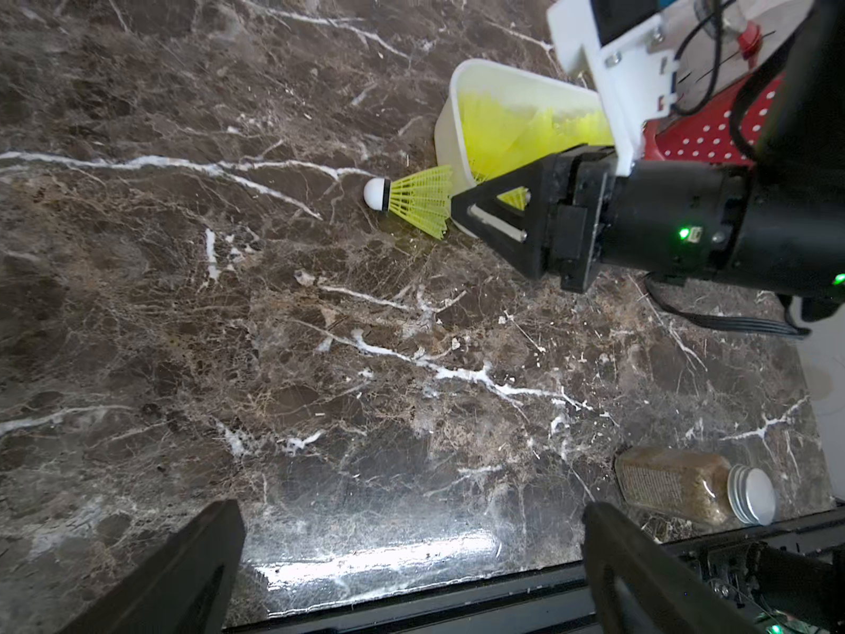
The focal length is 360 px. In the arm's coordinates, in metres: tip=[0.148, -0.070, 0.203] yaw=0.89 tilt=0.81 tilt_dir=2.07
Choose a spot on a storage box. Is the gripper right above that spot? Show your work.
Storage box: pixel (446, 132)
Going straight down, the gripper lands at: (314, 452)
Gap right in the image: about 0.101 m
Gap up in the image: about 0.275 m
Image right, in the arm's axes = (cos(yaw), sin(yaw)) = (cos(0.89), sin(0.89)) = (0.629, 0.777)
Image up, in the arm's axes = (-sin(yaw), cos(yaw)) = (-0.777, 0.629)
Move = gap right * image right + gap up * image up = 0.101 * (0.629, 0.777) + 0.275 * (-0.777, 0.629) = (-0.150, 0.251) m
Goal = tip + move = (0.148, -0.070) + (-0.150, 0.251) = (-0.002, 0.181) m
Length of the move = sqrt((-0.150)^2 + 0.251^2) = 0.292 m
Lined up (within 0.02 m)? 0.292 >= 0.02, so no
